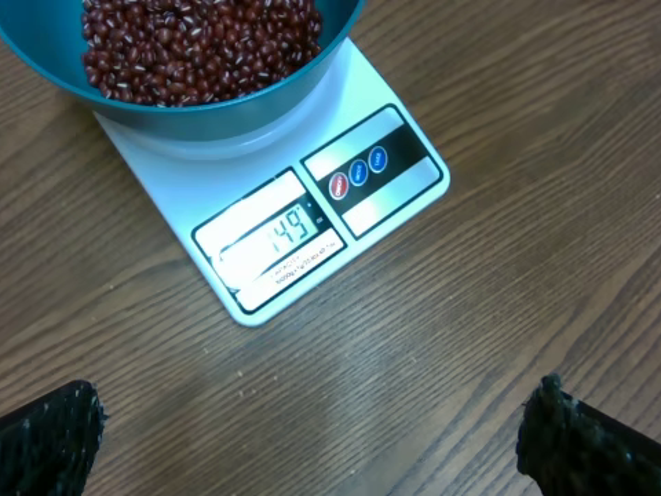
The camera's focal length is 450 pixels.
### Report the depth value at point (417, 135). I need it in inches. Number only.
10.5

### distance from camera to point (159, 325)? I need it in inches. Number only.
9.7

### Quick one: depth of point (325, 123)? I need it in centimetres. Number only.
25.8

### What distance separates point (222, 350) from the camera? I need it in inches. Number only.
9.7

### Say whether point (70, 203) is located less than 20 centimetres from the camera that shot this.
No.

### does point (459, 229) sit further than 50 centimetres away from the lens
No.

